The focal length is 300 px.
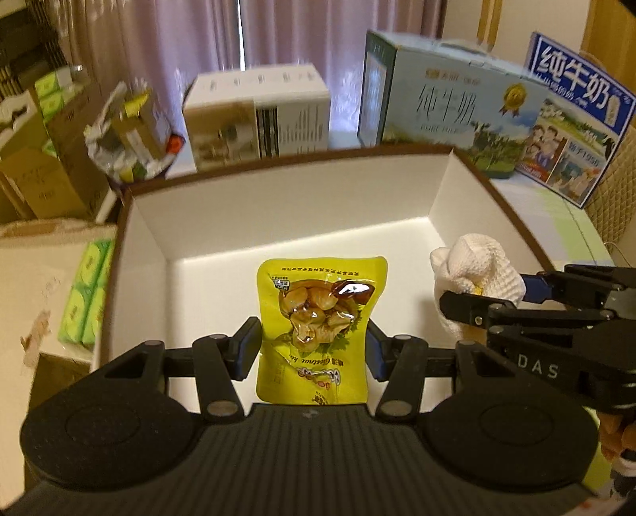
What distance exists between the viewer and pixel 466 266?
0.158m

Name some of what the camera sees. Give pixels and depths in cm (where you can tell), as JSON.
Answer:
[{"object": "yellow snack pouch", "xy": [318, 330], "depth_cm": 13.8}, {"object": "blue sign", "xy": [576, 91]}]

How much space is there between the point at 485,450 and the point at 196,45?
146.9cm

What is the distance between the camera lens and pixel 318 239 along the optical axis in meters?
0.349

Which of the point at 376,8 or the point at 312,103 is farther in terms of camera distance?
the point at 376,8

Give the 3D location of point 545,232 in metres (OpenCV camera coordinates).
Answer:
(0.384, -0.033, 0.374)

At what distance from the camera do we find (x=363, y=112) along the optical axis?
430 mm

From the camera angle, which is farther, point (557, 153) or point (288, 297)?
point (557, 153)

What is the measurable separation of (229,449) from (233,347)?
5.9 cm

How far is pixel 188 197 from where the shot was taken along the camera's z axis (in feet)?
0.853

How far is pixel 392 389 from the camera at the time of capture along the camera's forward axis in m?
0.069

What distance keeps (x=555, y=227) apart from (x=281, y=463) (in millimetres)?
550

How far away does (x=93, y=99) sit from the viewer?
754mm

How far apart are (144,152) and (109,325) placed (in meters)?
0.805

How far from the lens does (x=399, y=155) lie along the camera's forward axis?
0.933ft

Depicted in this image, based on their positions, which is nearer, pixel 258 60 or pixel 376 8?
pixel 376 8

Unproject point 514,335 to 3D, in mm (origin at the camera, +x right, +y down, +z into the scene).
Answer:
(87, 36, 101)

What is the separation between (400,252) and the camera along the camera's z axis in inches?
13.44
